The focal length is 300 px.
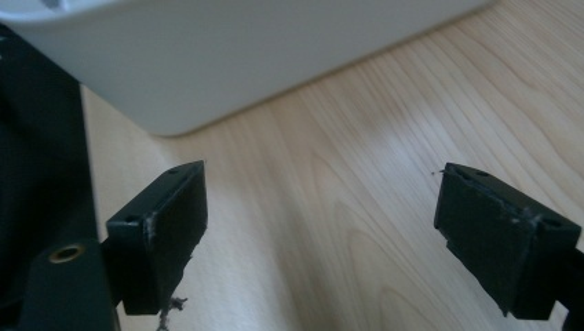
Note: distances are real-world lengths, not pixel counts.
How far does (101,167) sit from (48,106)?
0.077 m

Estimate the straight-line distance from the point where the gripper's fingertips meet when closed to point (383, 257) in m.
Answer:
0.059

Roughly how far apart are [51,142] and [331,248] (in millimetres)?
195

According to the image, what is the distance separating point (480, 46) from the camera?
18.4 cm

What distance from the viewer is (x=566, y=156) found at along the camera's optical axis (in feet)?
0.492

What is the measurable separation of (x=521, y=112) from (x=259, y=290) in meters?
0.168

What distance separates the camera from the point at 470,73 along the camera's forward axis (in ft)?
0.580

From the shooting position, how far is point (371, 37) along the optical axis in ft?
0.572

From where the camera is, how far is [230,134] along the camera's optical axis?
0.180 metres

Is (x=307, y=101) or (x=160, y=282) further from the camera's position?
(x=307, y=101)

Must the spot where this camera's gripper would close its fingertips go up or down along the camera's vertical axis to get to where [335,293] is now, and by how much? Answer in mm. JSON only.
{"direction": "down", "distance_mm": 52}

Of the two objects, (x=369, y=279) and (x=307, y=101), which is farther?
(x=307, y=101)

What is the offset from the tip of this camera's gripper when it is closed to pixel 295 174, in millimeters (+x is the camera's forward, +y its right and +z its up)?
(52, -7, 1)

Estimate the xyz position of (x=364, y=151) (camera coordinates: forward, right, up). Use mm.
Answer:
(165, 40, 8)

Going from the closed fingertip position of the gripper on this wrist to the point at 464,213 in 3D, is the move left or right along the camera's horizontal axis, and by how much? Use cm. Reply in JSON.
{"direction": "right", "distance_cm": 3.9}

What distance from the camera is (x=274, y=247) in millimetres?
150

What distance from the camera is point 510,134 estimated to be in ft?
0.520

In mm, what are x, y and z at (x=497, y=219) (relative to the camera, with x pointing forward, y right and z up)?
(70, 49, -13)

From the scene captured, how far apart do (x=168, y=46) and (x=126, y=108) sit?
46 millimetres

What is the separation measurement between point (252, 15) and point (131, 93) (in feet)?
0.221

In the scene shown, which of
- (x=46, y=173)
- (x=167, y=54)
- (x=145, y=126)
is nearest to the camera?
(x=167, y=54)

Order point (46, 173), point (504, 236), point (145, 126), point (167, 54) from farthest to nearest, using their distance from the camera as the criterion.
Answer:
point (46, 173), point (145, 126), point (167, 54), point (504, 236)

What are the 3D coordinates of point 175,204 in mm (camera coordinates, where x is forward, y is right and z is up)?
(76, -29, -10)

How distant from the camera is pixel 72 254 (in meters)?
0.064

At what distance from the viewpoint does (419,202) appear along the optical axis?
150 mm

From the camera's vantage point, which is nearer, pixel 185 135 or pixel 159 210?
pixel 159 210

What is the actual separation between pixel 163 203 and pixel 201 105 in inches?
4.12
